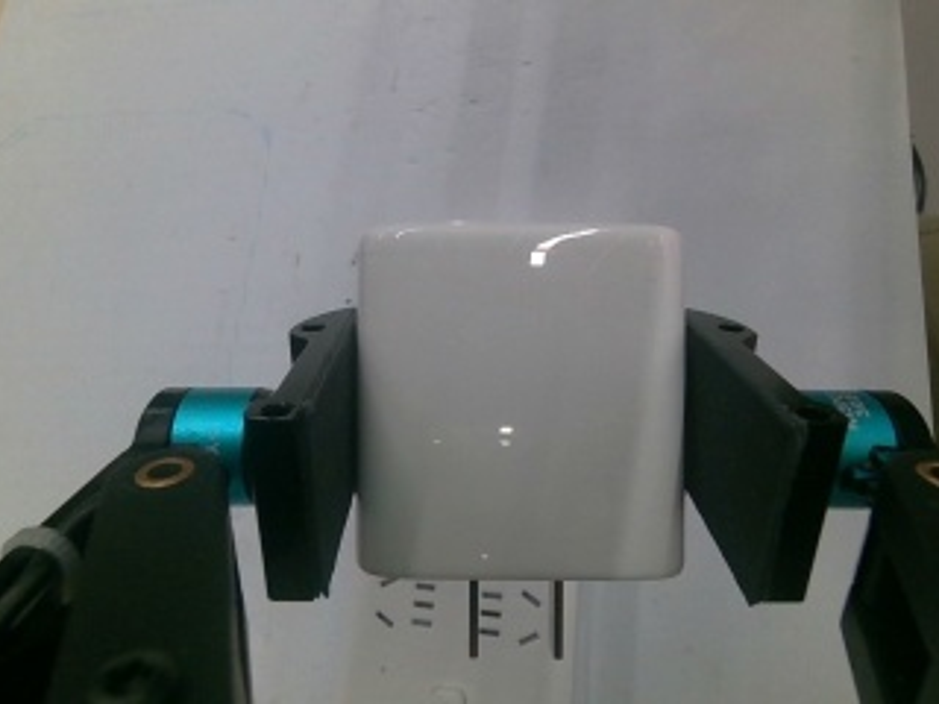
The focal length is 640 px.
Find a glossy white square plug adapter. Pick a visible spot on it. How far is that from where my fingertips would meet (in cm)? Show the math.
Where the fingertips would meet: at (512, 394), depth ≈ 11.4 cm
Glossy white square plug adapter: at (520, 318), depth ≈ 9.4 cm
Forward = object depth − fingertip depth = 9.4 − 11.4 = -2.0 cm
Right of the fingertips ≈ 0.0 cm
Down from the fingertips ≈ -1.2 cm
Straight-line distance = √(forward² + right² + down²) = √((-2.0)² + 0.0² + (-1.2)²) = 2.3 cm
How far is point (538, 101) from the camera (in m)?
0.311
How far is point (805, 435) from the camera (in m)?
0.070
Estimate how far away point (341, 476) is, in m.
0.090
